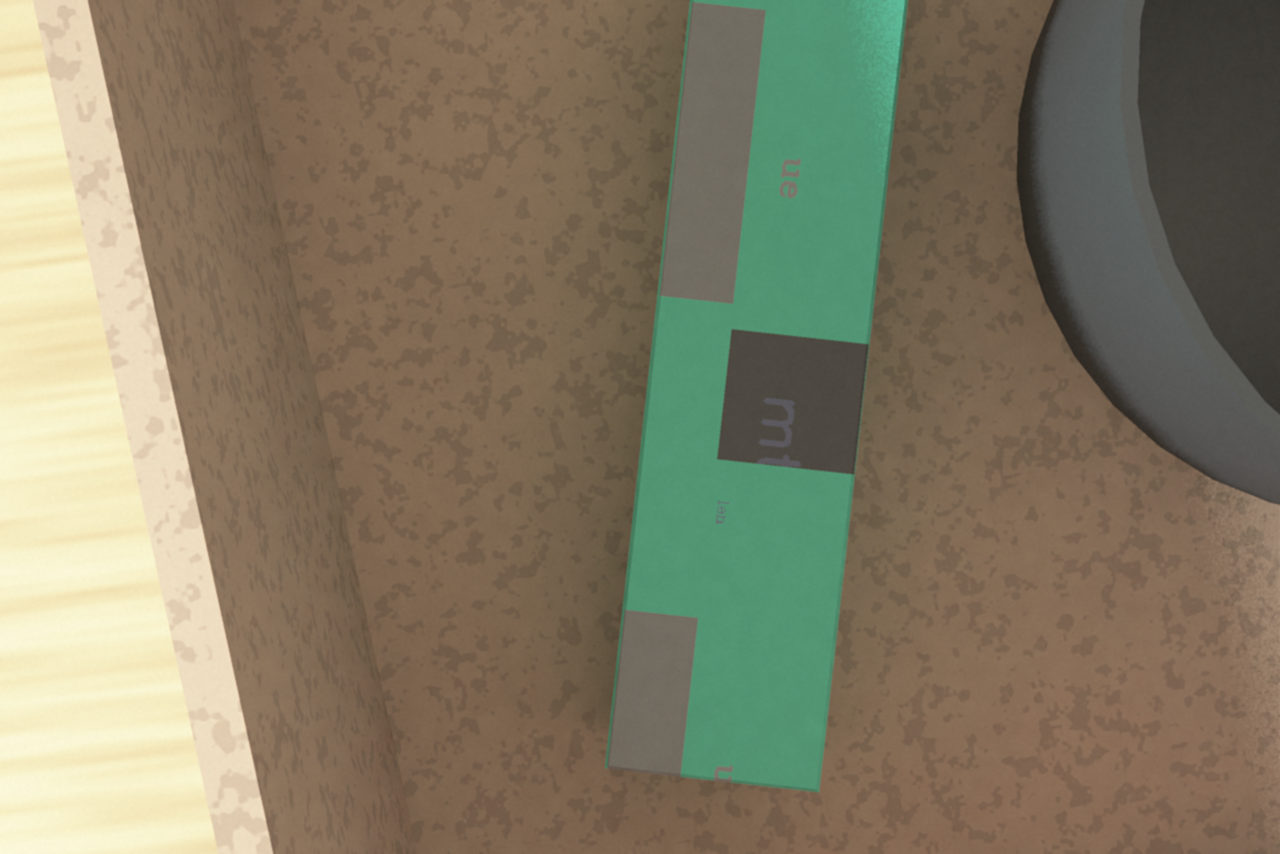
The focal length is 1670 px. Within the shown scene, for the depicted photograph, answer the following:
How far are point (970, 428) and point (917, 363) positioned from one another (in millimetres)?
19

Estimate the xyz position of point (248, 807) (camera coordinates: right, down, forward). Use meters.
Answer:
(-0.063, 0.061, 0.269)

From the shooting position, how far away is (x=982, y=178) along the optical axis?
38.4 cm

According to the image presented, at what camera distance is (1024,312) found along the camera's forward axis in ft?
1.259

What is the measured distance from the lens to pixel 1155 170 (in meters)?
0.379

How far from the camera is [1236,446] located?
321 mm

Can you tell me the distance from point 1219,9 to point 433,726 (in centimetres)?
24.3

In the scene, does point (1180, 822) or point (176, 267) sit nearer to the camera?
point (176, 267)

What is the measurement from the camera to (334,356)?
385mm

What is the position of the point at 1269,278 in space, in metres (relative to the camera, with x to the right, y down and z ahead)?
(0.143, -0.034, 0.379)

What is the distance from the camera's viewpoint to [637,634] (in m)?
0.348

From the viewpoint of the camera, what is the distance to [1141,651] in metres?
0.384

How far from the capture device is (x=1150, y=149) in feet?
1.244

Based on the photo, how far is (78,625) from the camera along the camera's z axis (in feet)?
1.278

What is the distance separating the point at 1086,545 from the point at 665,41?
151mm

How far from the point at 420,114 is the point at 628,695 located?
0.141 metres

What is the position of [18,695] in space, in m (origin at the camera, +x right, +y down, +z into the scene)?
(-0.145, 0.063, 0.390)

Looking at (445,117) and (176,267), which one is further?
(445,117)

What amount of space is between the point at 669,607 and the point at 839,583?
0.117 ft

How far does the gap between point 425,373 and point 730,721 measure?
0.107 m
